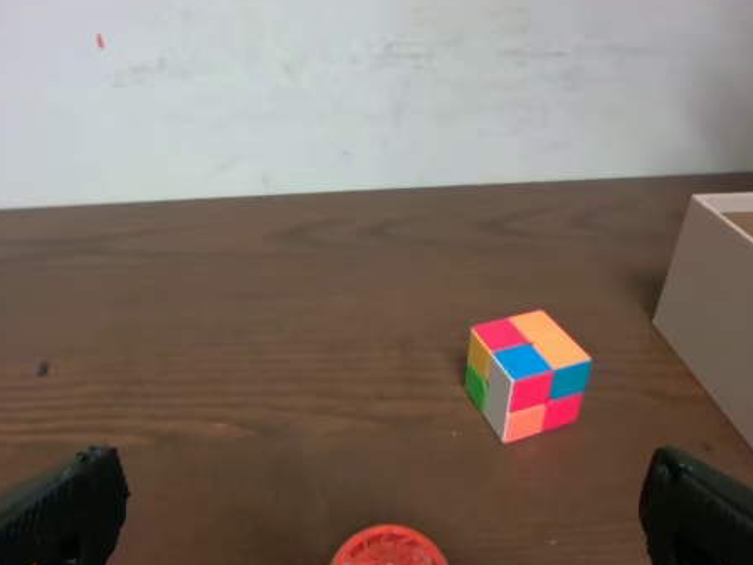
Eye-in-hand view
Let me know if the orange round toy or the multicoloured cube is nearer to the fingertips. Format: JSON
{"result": "orange round toy"}
